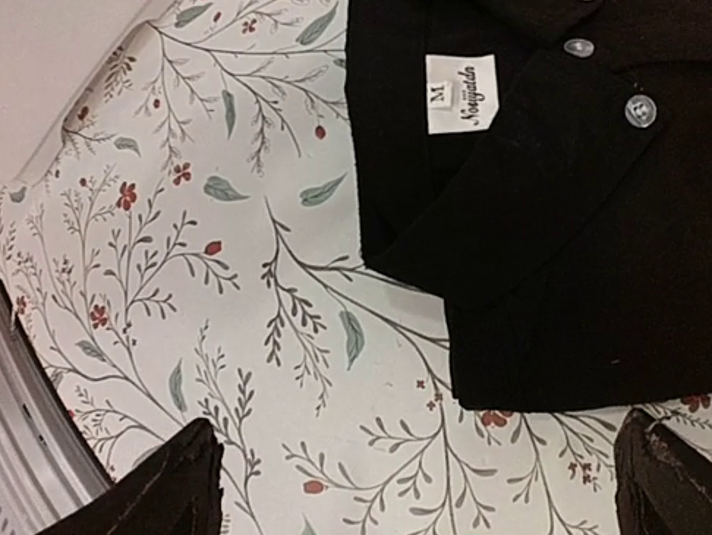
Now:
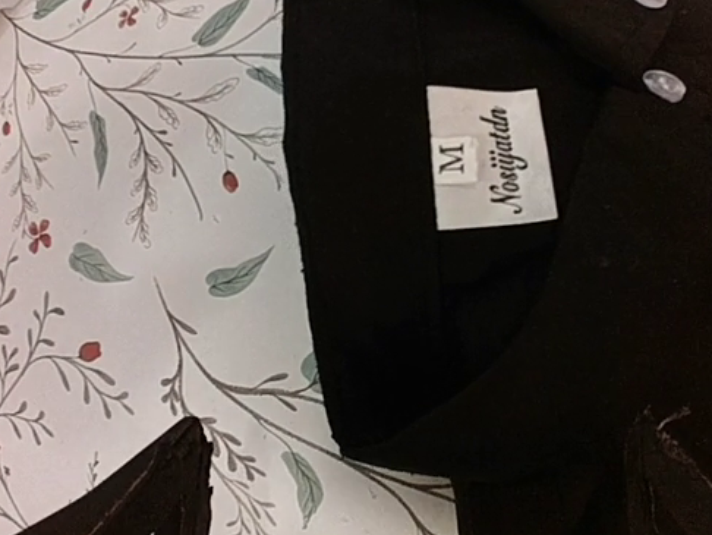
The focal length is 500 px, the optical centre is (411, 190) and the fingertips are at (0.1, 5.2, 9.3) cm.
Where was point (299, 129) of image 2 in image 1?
[353, 81]
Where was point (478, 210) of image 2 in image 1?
[452, 123]
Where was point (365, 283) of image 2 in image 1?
[386, 164]
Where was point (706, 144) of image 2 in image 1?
[604, 82]
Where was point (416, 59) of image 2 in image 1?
[421, 40]
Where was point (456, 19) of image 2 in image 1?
[449, 16]
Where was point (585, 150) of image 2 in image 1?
[514, 85]
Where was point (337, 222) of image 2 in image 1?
[372, 130]
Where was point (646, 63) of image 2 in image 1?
[565, 34]
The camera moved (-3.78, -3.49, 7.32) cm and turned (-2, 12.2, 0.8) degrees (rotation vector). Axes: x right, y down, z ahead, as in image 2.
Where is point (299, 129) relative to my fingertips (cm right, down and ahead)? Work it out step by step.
Match in image 1: (353, 81)
Lens distortion: small
With the camera's turn undone = (353, 81) rotated by (2, -12.2, -0.8) degrees = (238, 58)
Parallax in y = 58 - 129 = -71 px
Pixels from centre = 58 - 190 = -132 px
Depth = (focal length * move down - pixels from centre * move ahead) / parallax = (500 * (-3.49) - (-132) * 7.32) / (-71) = (-1745 - (-966.24)) / (-71) = -778.76 / (-71) = 11.0 cm
Right of the camera = (x - centre x) * depth / focal length = (299 - 411) * 11.0 / 500 = -2.5 cm
Down from the camera = (y - centre y) * depth / focal length = (129 - 190) * 11.0 / 500 = -1.3 cm
Offset = (right, down, depth) - fingertips = (-2.5, -1.3, 11.0) - (0.1, 5.2, 9.3) = (-2.6, -6.5, 1.7) cm
Would the fingertips close on that exact spot? no
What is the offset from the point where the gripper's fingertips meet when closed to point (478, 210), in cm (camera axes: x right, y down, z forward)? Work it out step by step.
Match in image 1: (452, 123)
Lens distortion: small
With the camera's turn undone = (452, 123) rotated by (2, -12.2, -0.8) degrees = (344, 105)
Parallax in x = 344 - 478 = -134 px
Pixels from centre = 344 - 411 = -67 px
Depth = (focal length * move right - pixels from centre * move ahead) / parallax = (500 * (-3.78) - (-67) * 7.32) / (-134) = (-1890 - (-490.44)) / (-134) = -1399.56 / (-134) = 10.4 cm
Right of the camera = (x - centre x) * depth / focal length = (478 - 411) * 10.4 / 500 = 1.4 cm
Down from the camera = (y - centre y) * depth / focal length = (210 - 190) * 10.4 / 500 = 0.4 cm
Offset = (right, down, depth) - fingertips = (1.4, 0.4, 10.4) - (0.1, 5.2, 9.3) = (1.3, -4.8, 1.1) cm
Would the fingertips close on that exact spot? no
